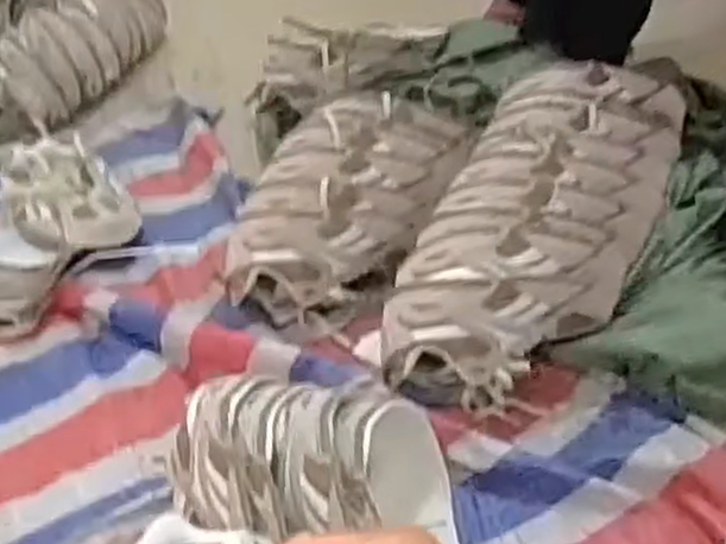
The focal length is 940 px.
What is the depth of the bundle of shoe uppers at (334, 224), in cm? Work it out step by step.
Edges: (408, 100), (269, 322)
True size: about 32.7 cm
Size in pixels = sqrt((408 - 269)^2 + (322 - 100)^2) = 262 px
Distance = focal length * true size / size in pixels = 940 * 32.7 / 262 = 117.3 cm
